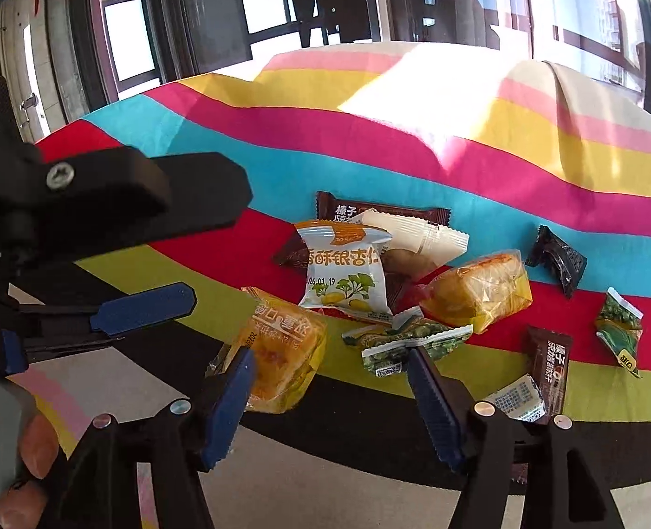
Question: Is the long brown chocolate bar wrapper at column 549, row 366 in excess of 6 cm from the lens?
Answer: Yes.

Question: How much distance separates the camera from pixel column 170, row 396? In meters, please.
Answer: 0.142 m.

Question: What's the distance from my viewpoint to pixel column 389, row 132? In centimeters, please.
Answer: 20.2 cm.

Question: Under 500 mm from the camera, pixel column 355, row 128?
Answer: Yes.

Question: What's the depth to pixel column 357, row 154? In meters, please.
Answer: 0.212 m.

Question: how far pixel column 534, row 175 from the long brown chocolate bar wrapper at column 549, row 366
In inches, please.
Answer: 5.9 in.

